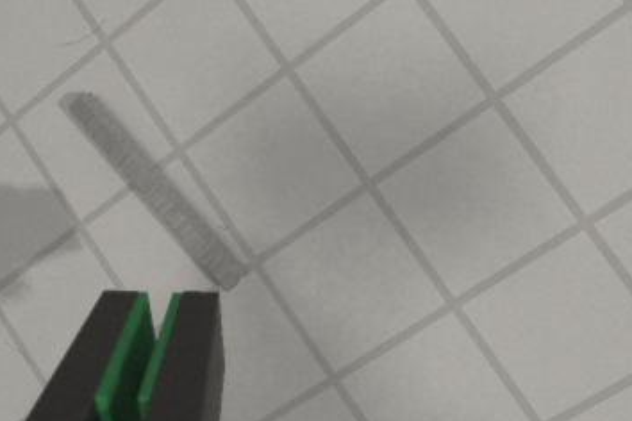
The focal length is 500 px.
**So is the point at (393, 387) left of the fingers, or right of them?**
right

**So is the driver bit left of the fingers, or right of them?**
left

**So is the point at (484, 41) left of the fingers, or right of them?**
right

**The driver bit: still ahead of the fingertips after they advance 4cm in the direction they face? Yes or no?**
yes

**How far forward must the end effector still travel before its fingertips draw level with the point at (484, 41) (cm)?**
7.1cm

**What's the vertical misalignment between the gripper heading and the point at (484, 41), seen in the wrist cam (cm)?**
3.5cm up

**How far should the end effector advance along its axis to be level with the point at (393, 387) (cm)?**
3.2cm

